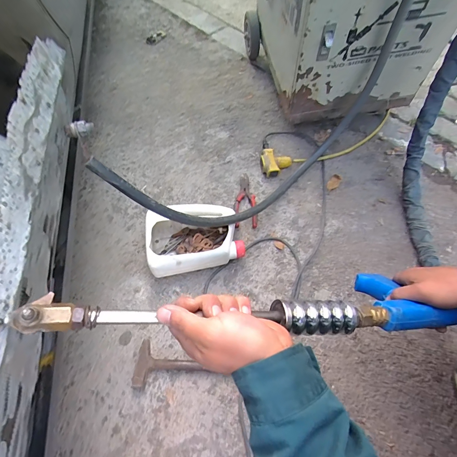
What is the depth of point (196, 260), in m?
0.70
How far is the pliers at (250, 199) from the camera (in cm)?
82.4
